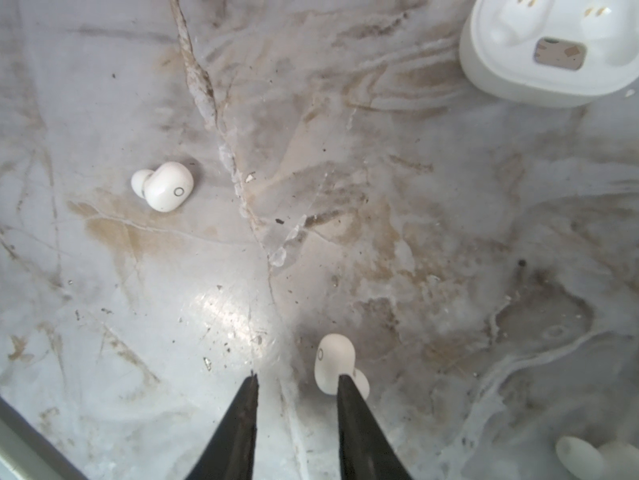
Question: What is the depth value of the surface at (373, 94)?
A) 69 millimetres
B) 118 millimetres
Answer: B) 118 millimetres

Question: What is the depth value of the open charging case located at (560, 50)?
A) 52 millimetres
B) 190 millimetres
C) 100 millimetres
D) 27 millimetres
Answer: C) 100 millimetres

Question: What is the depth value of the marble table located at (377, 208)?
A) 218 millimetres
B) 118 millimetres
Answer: B) 118 millimetres

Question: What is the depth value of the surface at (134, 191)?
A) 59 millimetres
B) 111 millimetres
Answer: B) 111 millimetres

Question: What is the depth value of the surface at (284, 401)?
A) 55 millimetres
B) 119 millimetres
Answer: B) 119 millimetres

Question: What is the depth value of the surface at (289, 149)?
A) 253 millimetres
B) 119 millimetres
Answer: B) 119 millimetres

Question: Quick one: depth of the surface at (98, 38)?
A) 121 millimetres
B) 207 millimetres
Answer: A) 121 millimetres

